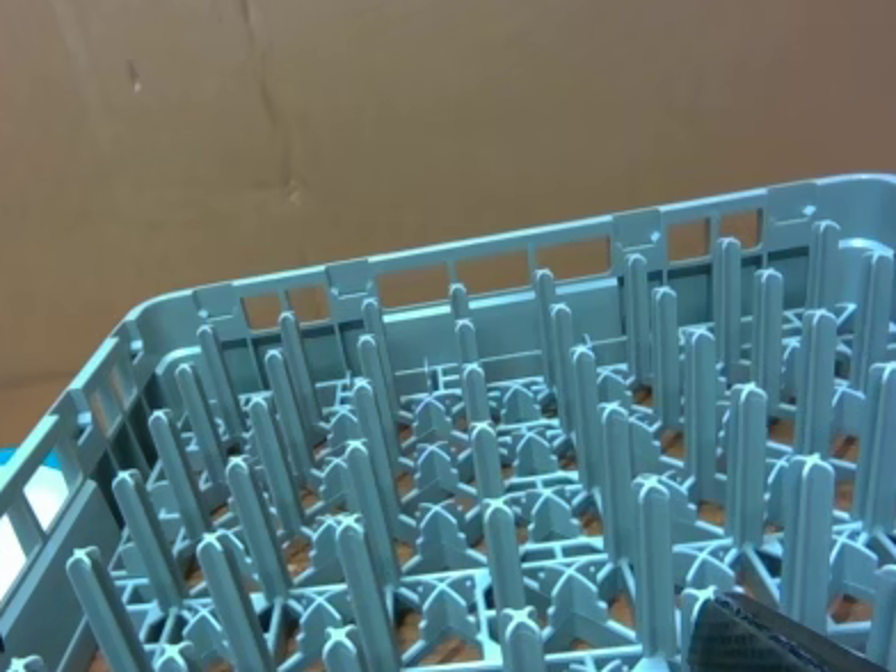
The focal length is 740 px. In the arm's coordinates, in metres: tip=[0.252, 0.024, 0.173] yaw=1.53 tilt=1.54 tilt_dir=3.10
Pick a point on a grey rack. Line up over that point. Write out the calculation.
Grey rack: pixel (579, 547)
Going straight down, the gripper lands: below the picture
Offset right in the picture ~ 0.074 m
Offset up in the picture ~ 0.197 m
Picture right, in the arm's axes = (cos(yaw), sin(yaw)) = (cos(1.53), sin(1.53)) = (0.041, 0.999)
Picture up, in the arm's axes = (-sin(yaw), cos(yaw)) = (-0.999, 0.041)
Move = offset right * picture right + offset up * picture up = 0.074 * (0.041, 0.999) + 0.197 * (-0.999, 0.041) = (-0.194, 0.082) m
Target = tip + move = (0.252, 0.024) + (-0.194, 0.082) = (0.058, 0.106) m
Distance to move = sqrt((-0.194)**2 + 0.082**2) = 0.211 m
Lined up to begin with (within 0.02 m)? 0.211 >= 0.02, so no
